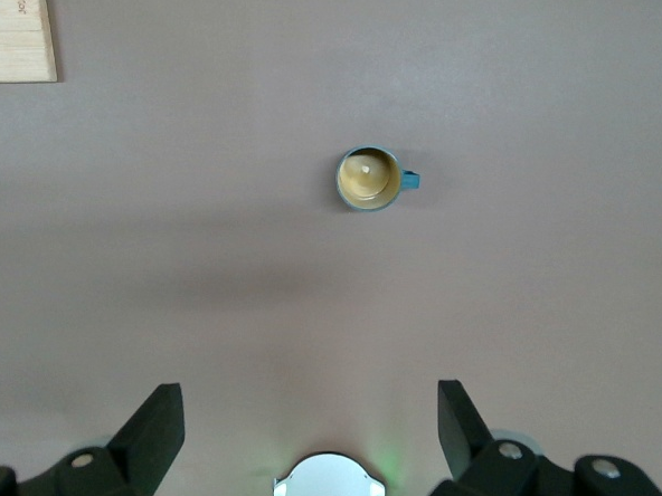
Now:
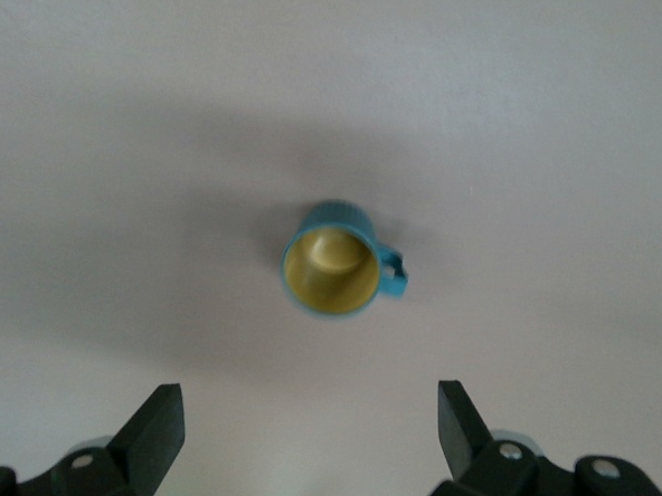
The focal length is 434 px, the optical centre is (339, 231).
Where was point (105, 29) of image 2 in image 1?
[187, 73]
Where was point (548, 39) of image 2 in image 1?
[470, 4]
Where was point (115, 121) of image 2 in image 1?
[203, 132]
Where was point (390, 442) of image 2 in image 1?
[446, 319]
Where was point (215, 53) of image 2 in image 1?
[260, 69]
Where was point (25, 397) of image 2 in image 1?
[170, 358]
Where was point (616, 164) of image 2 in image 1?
[540, 71]
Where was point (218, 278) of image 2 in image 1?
[294, 224]
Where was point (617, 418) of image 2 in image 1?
[603, 252]
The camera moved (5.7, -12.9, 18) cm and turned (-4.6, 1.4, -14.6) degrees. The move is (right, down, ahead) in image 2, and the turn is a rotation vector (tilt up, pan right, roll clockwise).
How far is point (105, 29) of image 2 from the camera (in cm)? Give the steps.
Same point in image 1: (187, 73)
Lens distortion: small
Without the rotation = (187, 73) rotated by (4.6, -1.4, 14.6) degrees = (221, -6)
Disparity in x = 221 - 105 = 116 px
Pixels from centre = 221 - 339 = -118 px
Depth = (focal length * move right - pixels from centre * move ahead) / disparity = (434 * 5.7 - (-118) * 18) / 116 = (2473.8 - (-2124)) / 116 = 4597.8 / 116 = 39.6 cm
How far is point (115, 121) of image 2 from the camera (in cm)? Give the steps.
Same point in image 1: (203, 132)
Lens distortion: small
Without the rotation = (203, 132) rotated by (4.6, -1.4, 14.6) degrees = (223, 60)
Disparity in x = 223 - 115 = 108 px
Pixels from centre = 223 - 339 = -116 px
Depth = (focal length * move right - pixels from centre * move ahead) / disparity = (434 * 5.7 - (-116) * 18) / 108 = (2473.8 - (-2088)) / 108 = 4561.8 / 108 = 42.2 cm
